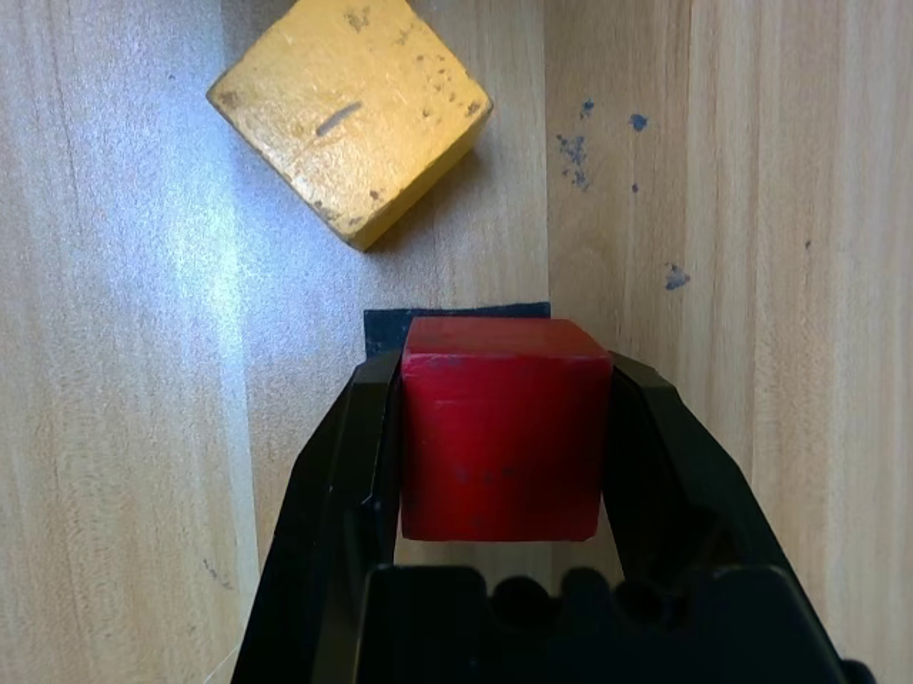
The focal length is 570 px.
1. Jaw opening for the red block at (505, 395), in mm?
39 mm
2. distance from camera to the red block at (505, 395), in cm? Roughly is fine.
11 cm
